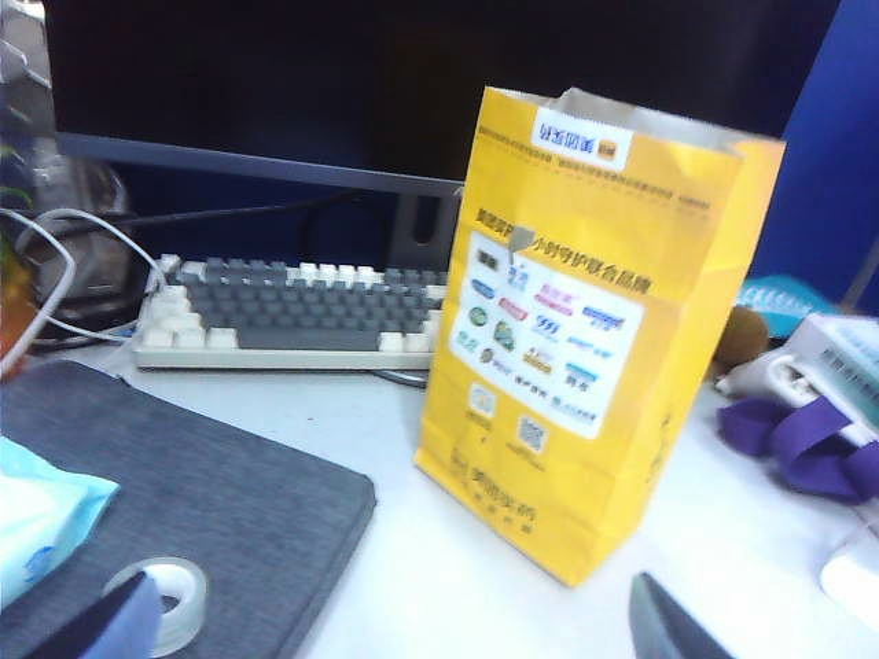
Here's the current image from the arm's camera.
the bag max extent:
0.293 m
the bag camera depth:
0.334 m
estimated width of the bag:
0.165 m
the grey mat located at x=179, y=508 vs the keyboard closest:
The grey mat
